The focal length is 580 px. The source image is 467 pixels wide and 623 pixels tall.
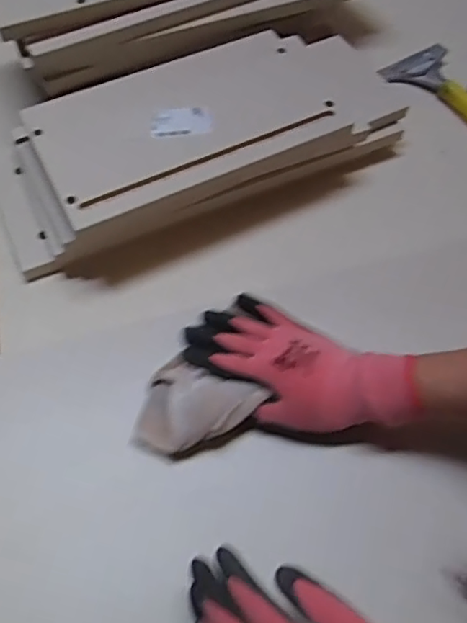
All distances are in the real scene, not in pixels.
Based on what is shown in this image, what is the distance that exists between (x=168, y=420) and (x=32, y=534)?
14.2 centimetres

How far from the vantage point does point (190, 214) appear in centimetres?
59.7

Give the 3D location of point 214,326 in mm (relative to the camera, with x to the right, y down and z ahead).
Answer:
(-17, 13, 516)

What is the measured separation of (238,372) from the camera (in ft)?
1.62

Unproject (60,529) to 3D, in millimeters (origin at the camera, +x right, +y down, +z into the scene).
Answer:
(-143, 178, 485)

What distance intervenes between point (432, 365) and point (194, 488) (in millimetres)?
229

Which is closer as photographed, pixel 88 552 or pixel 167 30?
pixel 88 552

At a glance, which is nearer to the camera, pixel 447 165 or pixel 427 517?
pixel 427 517

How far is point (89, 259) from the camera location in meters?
0.58

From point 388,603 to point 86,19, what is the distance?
0.62 meters

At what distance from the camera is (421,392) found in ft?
1.44

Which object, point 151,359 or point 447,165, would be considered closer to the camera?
point 151,359

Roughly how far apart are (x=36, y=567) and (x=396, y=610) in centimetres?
29.5

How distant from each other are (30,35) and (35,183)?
0.496 ft

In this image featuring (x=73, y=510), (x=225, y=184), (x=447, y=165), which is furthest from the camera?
(x=447, y=165)

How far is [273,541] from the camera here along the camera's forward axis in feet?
1.72

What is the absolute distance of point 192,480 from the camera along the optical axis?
0.52 m

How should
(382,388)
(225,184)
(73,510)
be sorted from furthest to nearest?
1. (225,184)
2. (73,510)
3. (382,388)

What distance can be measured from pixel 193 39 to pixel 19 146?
0.23 m

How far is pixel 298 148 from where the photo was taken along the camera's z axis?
22.26 inches

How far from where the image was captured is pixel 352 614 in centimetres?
36.8

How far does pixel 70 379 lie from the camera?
0.52 meters

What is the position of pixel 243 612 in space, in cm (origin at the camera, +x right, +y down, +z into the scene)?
(0.5, 18.2, 36.8)
